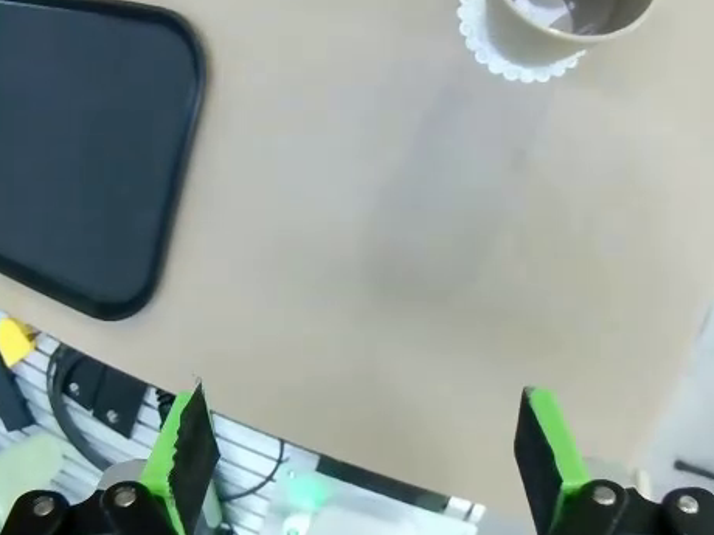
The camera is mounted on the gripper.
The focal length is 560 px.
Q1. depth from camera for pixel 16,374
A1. 68.1cm

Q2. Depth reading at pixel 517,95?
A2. 37.8cm

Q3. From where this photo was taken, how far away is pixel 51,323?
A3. 47.8cm

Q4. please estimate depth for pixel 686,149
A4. 36.6cm

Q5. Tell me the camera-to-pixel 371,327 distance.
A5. 43.0cm

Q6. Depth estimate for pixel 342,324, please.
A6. 43.3cm

